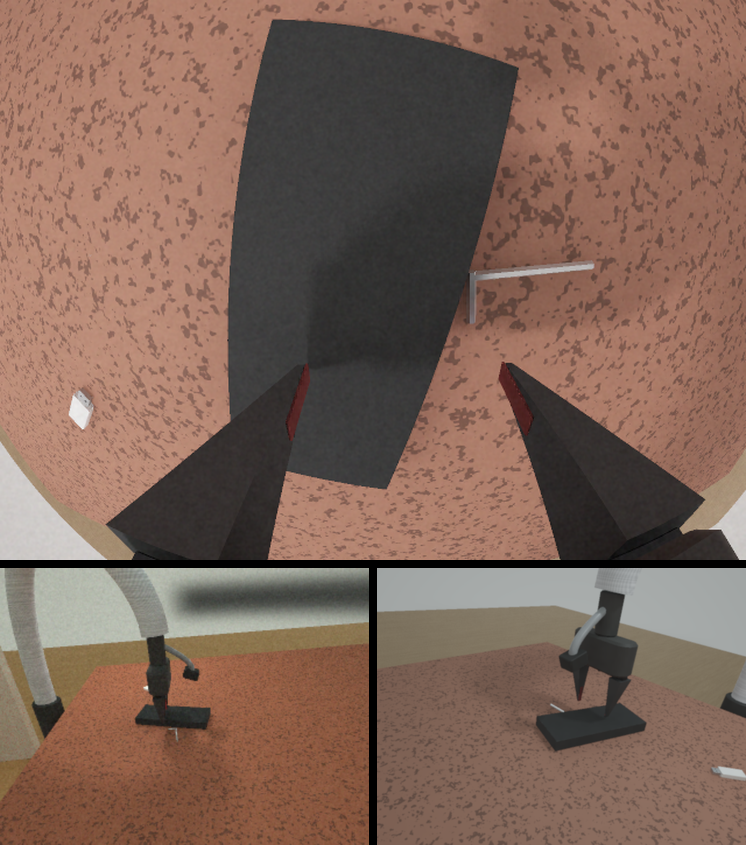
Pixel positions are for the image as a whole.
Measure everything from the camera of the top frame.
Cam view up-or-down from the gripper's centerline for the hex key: up
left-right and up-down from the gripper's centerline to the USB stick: left: 23.8 cm, then down: 7.7 cm
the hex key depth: 13.1 cm
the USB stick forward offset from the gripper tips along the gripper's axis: 2.2 cm
